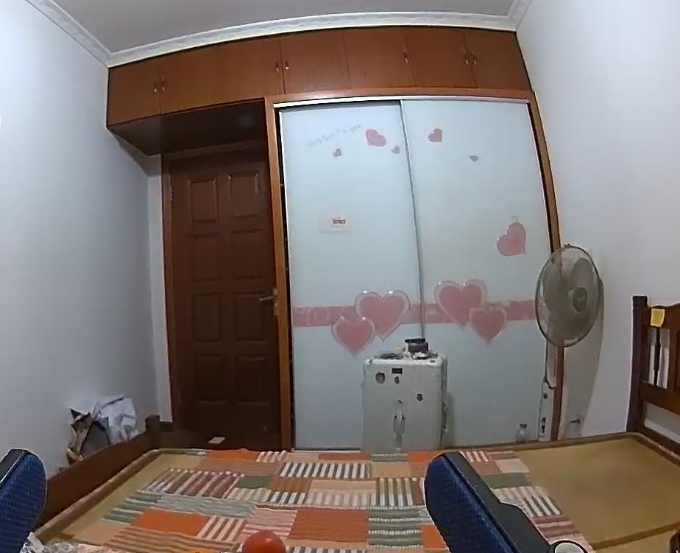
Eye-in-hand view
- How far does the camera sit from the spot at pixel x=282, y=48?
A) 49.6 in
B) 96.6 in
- B) 96.6 in
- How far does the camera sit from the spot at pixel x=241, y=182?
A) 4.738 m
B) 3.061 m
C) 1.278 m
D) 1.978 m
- B) 3.061 m
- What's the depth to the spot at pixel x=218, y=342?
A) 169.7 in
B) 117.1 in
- B) 117.1 in
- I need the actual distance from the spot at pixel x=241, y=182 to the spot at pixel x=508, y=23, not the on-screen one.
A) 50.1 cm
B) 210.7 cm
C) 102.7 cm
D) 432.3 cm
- B) 210.7 cm
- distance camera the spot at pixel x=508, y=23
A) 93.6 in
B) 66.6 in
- A) 93.6 in
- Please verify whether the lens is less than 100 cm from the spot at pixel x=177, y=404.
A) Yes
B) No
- B) No
